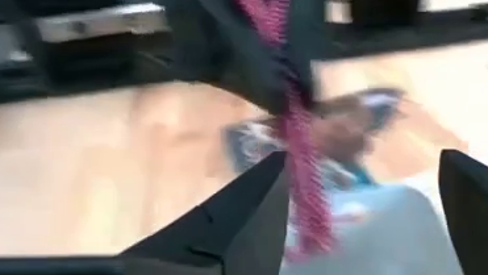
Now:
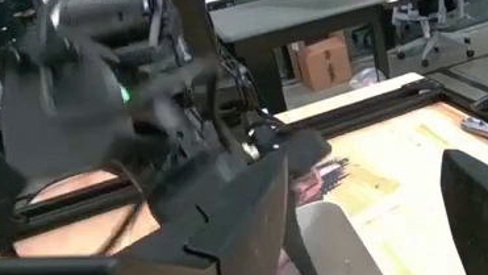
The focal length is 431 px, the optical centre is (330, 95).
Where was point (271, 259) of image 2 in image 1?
on the gripper
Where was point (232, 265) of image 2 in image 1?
on the gripper
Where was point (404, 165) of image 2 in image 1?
[469, 116]
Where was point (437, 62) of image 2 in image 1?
out of view
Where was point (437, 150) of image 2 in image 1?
out of view
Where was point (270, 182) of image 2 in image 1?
on the gripper
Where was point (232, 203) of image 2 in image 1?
on the gripper
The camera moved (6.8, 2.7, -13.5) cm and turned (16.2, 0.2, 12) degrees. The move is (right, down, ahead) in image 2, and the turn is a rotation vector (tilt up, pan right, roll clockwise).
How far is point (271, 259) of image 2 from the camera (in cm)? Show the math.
In image 1: it moves with the camera, so can't triangulate
Depth ≈ 8.8 cm
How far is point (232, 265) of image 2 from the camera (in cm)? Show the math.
In image 1: it moves with the camera, so can't triangulate
Depth ≈ 6.4 cm
